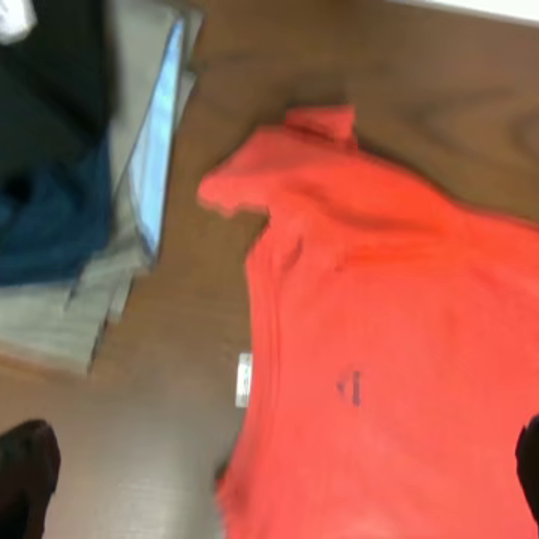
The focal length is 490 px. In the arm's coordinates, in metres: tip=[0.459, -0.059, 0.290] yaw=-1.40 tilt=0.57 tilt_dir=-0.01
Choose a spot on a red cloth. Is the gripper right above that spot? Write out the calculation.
Red cloth: pixel (451, 322)
Where the gripper would land: (246, 349)
Gap right in the picture ≈ 0.170 m
Gap up in the picture ≈ 0.021 m
Picture right, in the arm's axes = (cos(yaw), sin(yaw)) = (cos(-1.40), sin(-1.40)) = (0.170, -0.985)
Picture up, in the arm's axes = (-sin(yaw), cos(yaw)) = (0.985, 0.170)
Move = gap right × picture right + gap up × picture up = 0.170 × (0.170, -0.985) + 0.021 × (0.985, 0.170) = (0.050, -0.164) m
Target = tip + move = (0.459, -0.059) + (0.050, -0.164) = (0.509, -0.223) m
Distance to move = √(0.050² + (-0.164)²) = 0.171 m
Lined up (within 0.02 m)? 0.171 ≥ 0.02, so no
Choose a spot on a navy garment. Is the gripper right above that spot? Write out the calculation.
Navy garment: pixel (48, 211)
Where the gripper would land: (246, 349)
Gap right in the picture ≈ -0.141 m
Gap up in the picture ≈ 0.097 m
Picture right, in the arm's axes = (cos(yaw), sin(yaw)) = (cos(-1.40), sin(-1.40)) = (0.170, -0.985)
Picture up, in the arm's axes = (-sin(yaw), cos(yaw)) = (0.985, 0.170)
Move = gap right × picture right + gap up × picture up = -0.141 × (0.170, -0.985) + 0.097 × (0.985, 0.170) = (0.072, 0.155) m
Target = tip + move = (0.459, -0.059) + (0.072, 0.155) = (0.531, 0.096) m
Distance to move = √(0.072² + 0.155²) = 0.171 m
Lined up (within 0.02 m)? 0.171 ≥ 0.02, so no
